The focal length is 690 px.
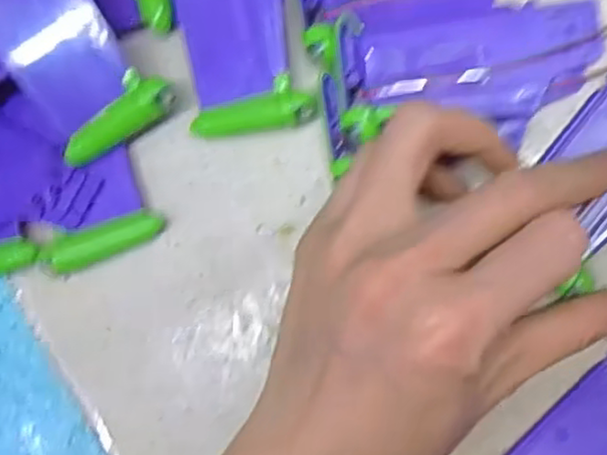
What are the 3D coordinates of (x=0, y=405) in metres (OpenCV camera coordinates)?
(-0.106, 0.063, 0.270)

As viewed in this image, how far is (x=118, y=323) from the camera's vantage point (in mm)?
261

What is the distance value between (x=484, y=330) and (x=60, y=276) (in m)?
0.159

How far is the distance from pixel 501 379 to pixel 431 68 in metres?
0.104

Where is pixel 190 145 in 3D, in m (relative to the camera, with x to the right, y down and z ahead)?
(-0.038, -0.030, 0.253)

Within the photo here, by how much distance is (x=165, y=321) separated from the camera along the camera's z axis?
0.842 feet

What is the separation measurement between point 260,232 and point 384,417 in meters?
0.089

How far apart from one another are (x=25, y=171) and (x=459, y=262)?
15.9cm

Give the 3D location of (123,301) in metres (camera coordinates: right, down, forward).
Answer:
(-0.062, 0.026, 0.260)

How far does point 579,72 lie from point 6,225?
0.208m

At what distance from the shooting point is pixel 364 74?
0.231 m

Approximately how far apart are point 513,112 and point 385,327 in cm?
9.1

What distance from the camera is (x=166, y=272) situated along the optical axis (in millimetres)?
256

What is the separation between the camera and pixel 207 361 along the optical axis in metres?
0.253

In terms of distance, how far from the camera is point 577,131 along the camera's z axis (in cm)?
22.2

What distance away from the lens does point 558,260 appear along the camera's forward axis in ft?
0.579

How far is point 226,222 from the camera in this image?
253 millimetres

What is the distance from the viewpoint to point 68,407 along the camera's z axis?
26.6 centimetres
